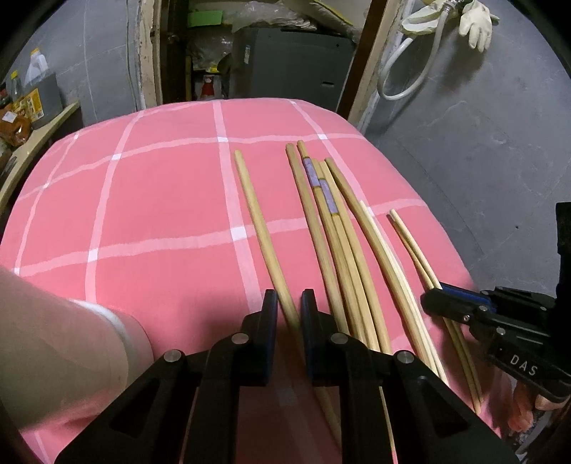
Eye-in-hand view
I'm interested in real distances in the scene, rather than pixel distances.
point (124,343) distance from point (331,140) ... 25 cm
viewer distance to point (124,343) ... 7 cm
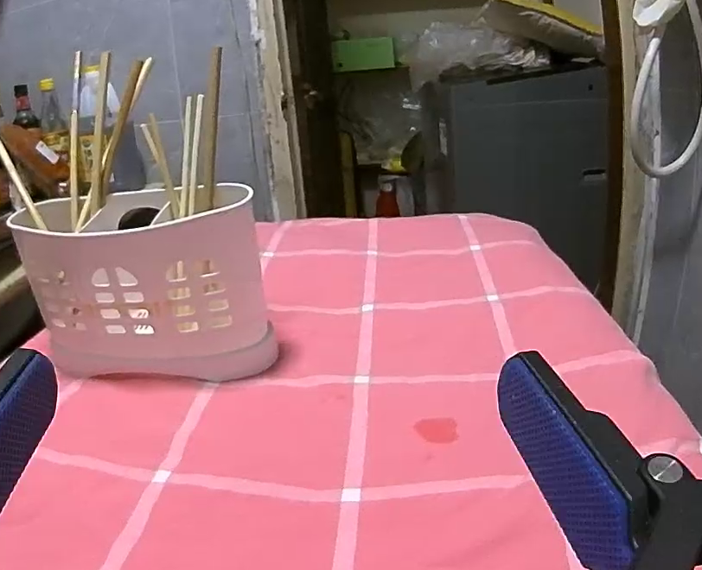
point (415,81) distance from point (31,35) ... 104 cm
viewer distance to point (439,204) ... 159 cm
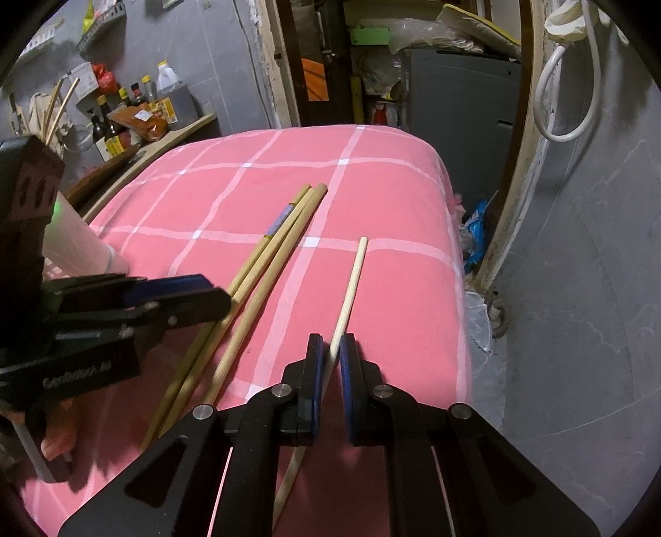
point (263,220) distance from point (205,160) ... 18 cm
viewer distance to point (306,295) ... 15 cm
